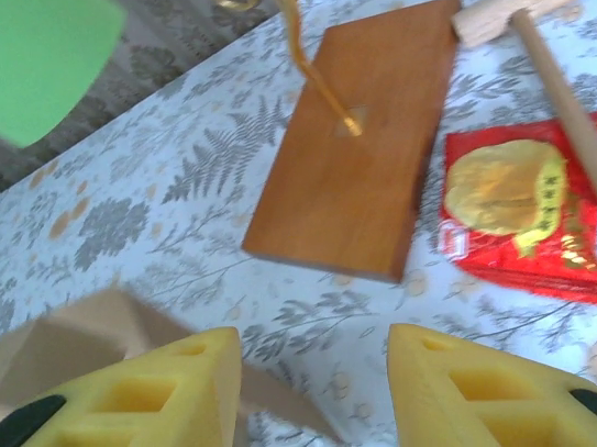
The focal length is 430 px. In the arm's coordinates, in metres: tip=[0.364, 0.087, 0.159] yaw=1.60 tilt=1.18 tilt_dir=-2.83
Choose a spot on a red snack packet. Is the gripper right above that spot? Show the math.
Red snack packet: at (520, 205)
Where the gripper would land: (494, 425)
Offset right in the image ≈ 0.043 m
Offset up in the image ≈ 0.087 m
Image right, in the arm's axes = (cos(yaw), sin(yaw)) = (cos(1.60), sin(1.60)) = (-0.029, 1.000)
Image up, in the arm's axes = (-sin(yaw), cos(yaw)) = (-1.000, -0.029)
Move = offset right * image right + offset up * image up = 0.043 * (-0.029, 1.000) + 0.087 * (-1.000, -0.029) = (-0.088, 0.040) m
Target = tip + move = (0.364, 0.087) + (-0.088, 0.040) = (0.276, 0.127) m
Length of the move = sqrt((-0.088)^2 + 0.040^2) = 0.097 m
Lined up (within 0.02 m)? 0.097 >= 0.02, so no
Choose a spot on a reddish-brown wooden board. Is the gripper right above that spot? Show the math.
Reddish-brown wooden board: at (355, 178)
Where the gripper would land: (494, 425)
Offset right in the image ≈ -0.044 m
Offset up in the image ≈ 0.143 m
Image right, in the arm's axes = (cos(yaw), sin(yaw)) = (cos(1.60), sin(1.60)) = (-0.029, 1.000)
Image up, in the arm's axes = (-sin(yaw), cos(yaw)) = (-1.000, -0.029)
Move = offset right * image right + offset up * image up = -0.044 * (-0.029, 1.000) + 0.143 * (-1.000, -0.029) = (-0.142, -0.048) m
Target = tip + move = (0.364, 0.087) + (-0.142, -0.048) = (0.222, 0.039) m
Length of the move = sqrt((-0.142)^2 + (-0.048)^2) = 0.150 m
Lined up (within 0.02 m)? 0.150 >= 0.02, so no
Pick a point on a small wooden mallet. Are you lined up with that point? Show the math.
Small wooden mallet: at (562, 96)
Where the gripper would land: (494, 425)
Offset right in the image ≈ 0.080 m
Offset up in the image ≈ 0.142 m
Image right, in the arm's axes = (cos(yaw), sin(yaw)) = (cos(1.60), sin(1.60)) = (-0.029, 1.000)
Image up, in the arm's axes = (-sin(yaw), cos(yaw)) = (-1.000, -0.029)
Move = offset right * image right + offset up * image up = 0.080 * (-0.029, 1.000) + 0.142 * (-1.000, -0.029) = (-0.144, 0.076) m
Target = tip + move = (0.364, 0.087) + (-0.144, 0.076) = (0.220, 0.163) m
Length of the move = sqrt((-0.144)^2 + 0.076^2) = 0.163 m
Lined up (within 0.02 m)? 0.163 >= 0.02, so no
